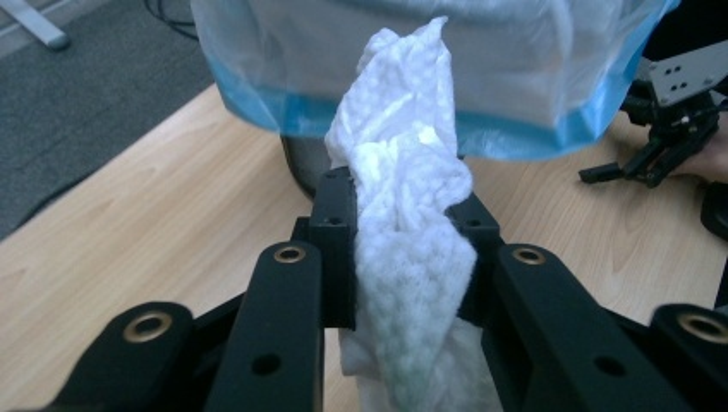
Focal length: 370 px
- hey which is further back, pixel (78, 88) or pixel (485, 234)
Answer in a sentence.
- It would be pixel (78, 88).
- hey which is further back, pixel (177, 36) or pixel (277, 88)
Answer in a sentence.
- It would be pixel (177, 36).
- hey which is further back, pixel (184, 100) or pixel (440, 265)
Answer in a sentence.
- It would be pixel (184, 100).
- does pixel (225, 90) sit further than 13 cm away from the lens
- Yes
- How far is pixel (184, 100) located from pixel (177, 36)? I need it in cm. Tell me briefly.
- Just about 30.4 cm.
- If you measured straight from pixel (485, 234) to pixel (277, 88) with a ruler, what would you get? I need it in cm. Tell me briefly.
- approx 17.6 cm
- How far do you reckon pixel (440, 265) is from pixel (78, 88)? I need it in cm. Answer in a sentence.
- It comes to 150.9 cm.
